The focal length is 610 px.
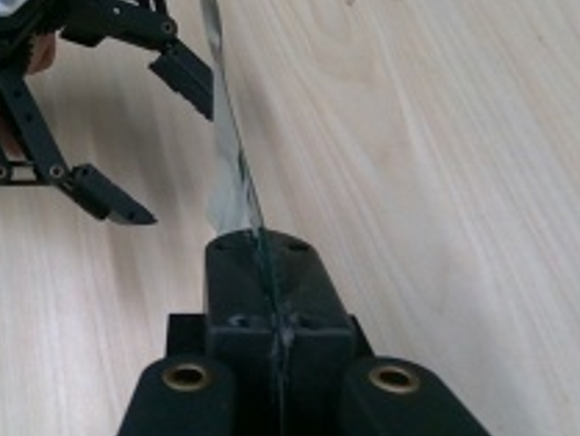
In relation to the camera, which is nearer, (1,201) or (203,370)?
(203,370)

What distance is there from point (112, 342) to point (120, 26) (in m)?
0.146

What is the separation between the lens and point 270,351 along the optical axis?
0.253 feet

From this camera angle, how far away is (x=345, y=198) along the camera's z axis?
0.308m

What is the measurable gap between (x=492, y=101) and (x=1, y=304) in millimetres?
273

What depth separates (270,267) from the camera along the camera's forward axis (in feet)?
0.306

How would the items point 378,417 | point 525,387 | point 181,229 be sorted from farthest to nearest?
1. point 181,229
2. point 525,387
3. point 378,417

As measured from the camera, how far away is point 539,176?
0.307 metres

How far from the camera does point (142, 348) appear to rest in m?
0.279

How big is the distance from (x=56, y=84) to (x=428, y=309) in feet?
0.814

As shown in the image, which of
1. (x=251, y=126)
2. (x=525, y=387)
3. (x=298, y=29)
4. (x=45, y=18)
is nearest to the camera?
(x=45, y=18)

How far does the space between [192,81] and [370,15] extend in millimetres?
137

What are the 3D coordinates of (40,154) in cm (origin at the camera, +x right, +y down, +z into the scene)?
(-9.9, -2.6, 22.9)

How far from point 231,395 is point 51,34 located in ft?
0.817

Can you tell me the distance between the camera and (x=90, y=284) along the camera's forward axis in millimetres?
296

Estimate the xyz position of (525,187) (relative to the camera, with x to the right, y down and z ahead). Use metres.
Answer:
(0.109, -0.014, 0.304)

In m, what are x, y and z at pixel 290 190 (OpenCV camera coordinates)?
(-0.001, -0.014, 0.312)

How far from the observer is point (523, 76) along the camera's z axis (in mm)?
332

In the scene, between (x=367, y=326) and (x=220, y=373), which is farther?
(x=367, y=326)

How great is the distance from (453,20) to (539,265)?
0.145 metres

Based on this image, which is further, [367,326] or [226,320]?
[367,326]

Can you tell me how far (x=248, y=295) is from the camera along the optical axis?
8.6cm

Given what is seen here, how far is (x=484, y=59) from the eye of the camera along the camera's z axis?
0.338 m
